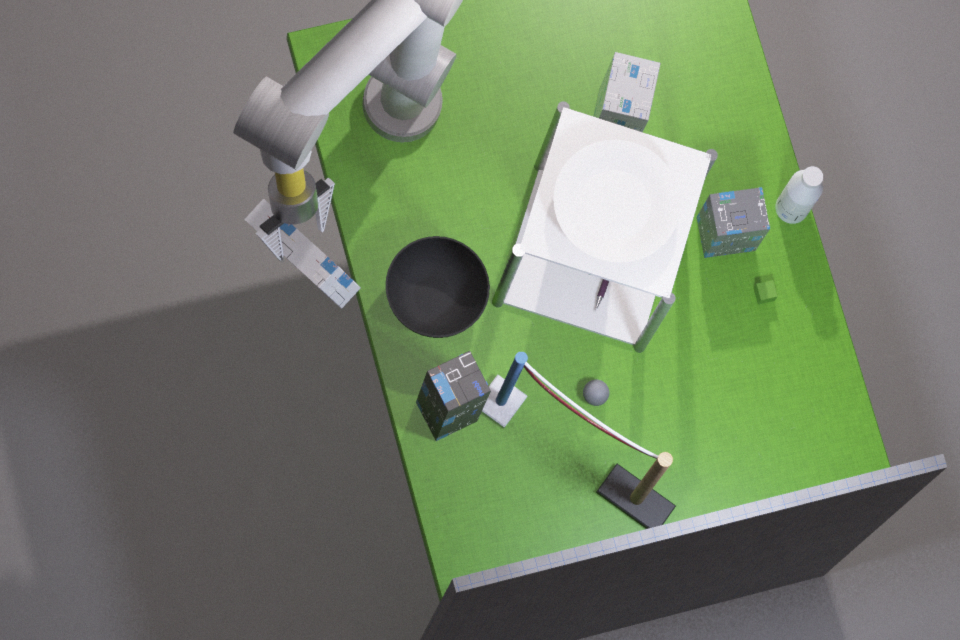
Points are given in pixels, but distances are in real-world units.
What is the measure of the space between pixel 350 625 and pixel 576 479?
697 millimetres

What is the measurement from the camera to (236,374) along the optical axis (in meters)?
5.46

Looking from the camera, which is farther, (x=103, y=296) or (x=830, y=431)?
(x=103, y=296)

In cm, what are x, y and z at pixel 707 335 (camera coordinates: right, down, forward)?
(33.9, 2.3, 491.1)

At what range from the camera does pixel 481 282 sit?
4.86m

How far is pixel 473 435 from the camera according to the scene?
4835 millimetres

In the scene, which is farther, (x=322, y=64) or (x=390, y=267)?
(x=390, y=267)

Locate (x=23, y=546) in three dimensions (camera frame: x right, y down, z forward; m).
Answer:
(-0.741, 0.368, 5.353)

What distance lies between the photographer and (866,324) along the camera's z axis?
5595 mm

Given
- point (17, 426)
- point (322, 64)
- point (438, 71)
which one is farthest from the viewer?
point (17, 426)

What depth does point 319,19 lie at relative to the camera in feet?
18.48

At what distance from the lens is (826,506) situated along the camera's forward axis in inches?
184.93

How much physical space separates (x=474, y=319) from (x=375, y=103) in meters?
0.36

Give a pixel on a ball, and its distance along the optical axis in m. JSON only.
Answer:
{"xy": [596, 392], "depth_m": 4.831}

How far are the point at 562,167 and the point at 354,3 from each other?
3.588 ft

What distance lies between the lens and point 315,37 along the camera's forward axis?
16.293ft

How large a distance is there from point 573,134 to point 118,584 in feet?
3.97

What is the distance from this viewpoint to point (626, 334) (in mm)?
4889
